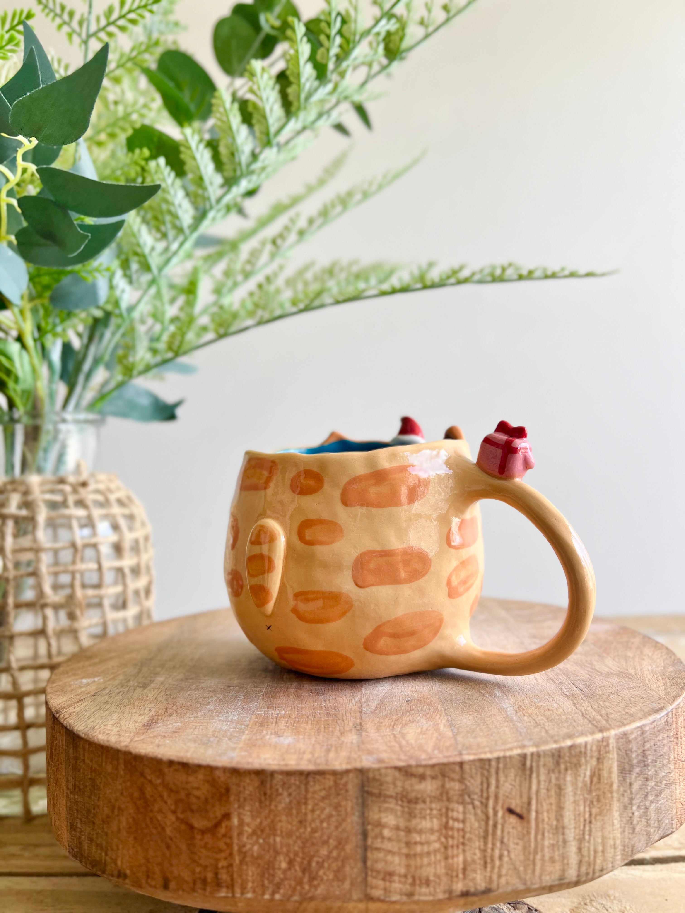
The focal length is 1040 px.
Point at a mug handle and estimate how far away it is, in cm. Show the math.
Position in the image: (570, 567)
Endpoints: (524, 483), (546, 667)
Size in the image = √((546 - 524)² + (667 - 483)²) = 185 px
True size ≈ 7.2 cm
Distance from the camera = focal length × true size / size in the image = 1040 × 7.2 / 185 = 40.5 cm
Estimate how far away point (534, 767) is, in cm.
34.6
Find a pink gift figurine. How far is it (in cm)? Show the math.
Position in the image: (506, 452)
Endpoints: (491, 475), (522, 425)
Size in the image = √((522 - 491)² + (475 - 425)²) = 59 px
True size ≈ 2.3 cm
Distance from the camera = focal length × true size / size in the image = 1040 × 2.3 / 59 = 40.5 cm
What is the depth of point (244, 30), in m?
0.568
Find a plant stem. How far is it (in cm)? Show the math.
Position in the image: (331, 303)
Endpoints: (90, 402), (609, 274)
Size in the image = √((609 - 90)² + (402 - 274)²) = 535 px
True size ≈ 30.2 cm
Distance from the camera = focal length × true size / size in the image = 1040 × 30.2 / 535 = 58.7 cm
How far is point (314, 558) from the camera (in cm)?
41.2
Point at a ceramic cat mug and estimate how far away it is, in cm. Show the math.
Position in the image: (386, 553)
Endpoints: (225, 559), (586, 553)
Size in the image = √((586 - 225)² + (559 - 553)²) = 361 px
True size ≈ 14.4 cm
Distance from the camera = focal length × true size / size in the image = 1040 × 14.4 / 361 = 41.5 cm
